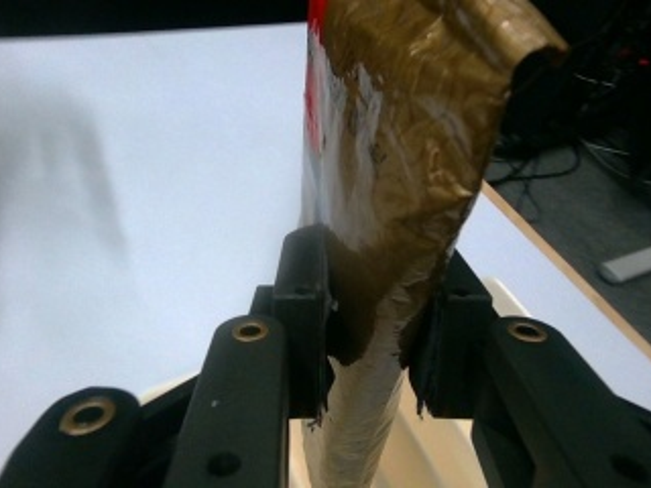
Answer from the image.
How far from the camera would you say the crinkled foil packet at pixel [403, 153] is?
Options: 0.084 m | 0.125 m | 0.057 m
0.057 m
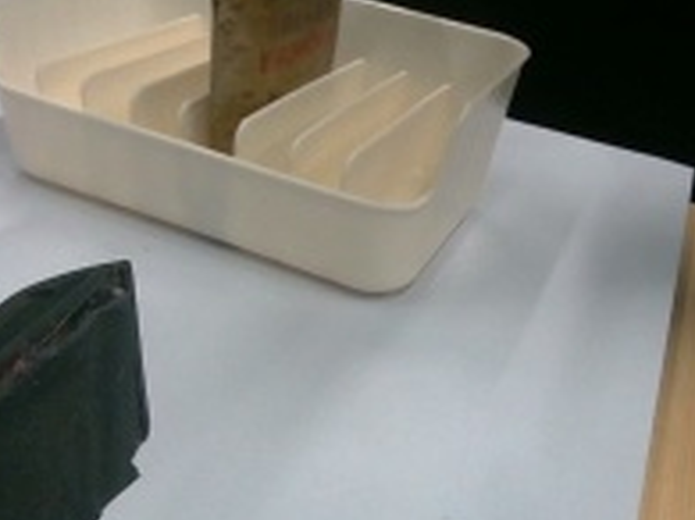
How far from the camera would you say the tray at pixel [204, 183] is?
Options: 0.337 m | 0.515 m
0.337 m
